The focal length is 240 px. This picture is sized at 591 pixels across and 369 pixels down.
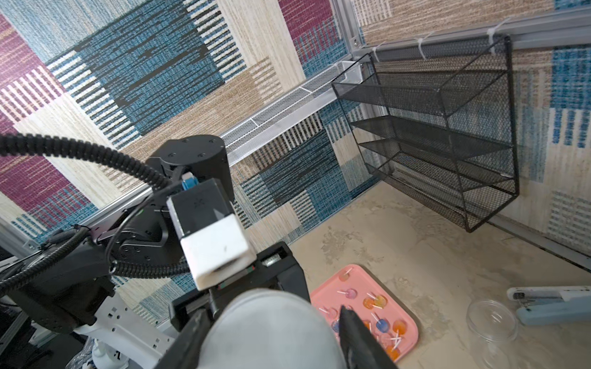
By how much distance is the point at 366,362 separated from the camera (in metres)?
0.072

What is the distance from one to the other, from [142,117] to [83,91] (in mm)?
127

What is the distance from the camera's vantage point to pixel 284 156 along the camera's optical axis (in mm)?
766

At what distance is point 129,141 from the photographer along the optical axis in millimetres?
589

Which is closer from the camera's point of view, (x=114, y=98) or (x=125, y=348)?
(x=125, y=348)

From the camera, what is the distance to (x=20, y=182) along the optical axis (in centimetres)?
52.7

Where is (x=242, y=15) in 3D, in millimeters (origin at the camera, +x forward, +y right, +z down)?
(595, -135, -389)

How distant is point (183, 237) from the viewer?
4.85 inches

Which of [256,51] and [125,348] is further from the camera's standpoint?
[256,51]

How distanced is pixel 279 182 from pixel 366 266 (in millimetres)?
350

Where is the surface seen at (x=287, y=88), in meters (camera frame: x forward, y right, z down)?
(0.699, -0.026, -0.258)

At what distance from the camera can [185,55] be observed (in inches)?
22.65

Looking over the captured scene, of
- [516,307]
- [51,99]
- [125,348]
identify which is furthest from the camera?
[51,99]

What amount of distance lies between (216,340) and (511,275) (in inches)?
23.93

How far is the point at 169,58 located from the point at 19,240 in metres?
0.593

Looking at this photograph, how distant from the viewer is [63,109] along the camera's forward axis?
1.690 ft

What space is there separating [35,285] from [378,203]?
0.789m

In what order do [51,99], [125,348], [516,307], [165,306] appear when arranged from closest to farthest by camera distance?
[125,348]
[516,307]
[51,99]
[165,306]

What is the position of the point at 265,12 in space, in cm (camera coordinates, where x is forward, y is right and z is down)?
(61.2, -7.9, -40.4)

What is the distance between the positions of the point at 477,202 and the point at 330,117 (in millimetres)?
431

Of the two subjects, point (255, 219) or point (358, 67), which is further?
point (255, 219)

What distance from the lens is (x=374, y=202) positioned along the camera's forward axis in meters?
0.795

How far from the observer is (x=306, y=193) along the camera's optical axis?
0.843 m
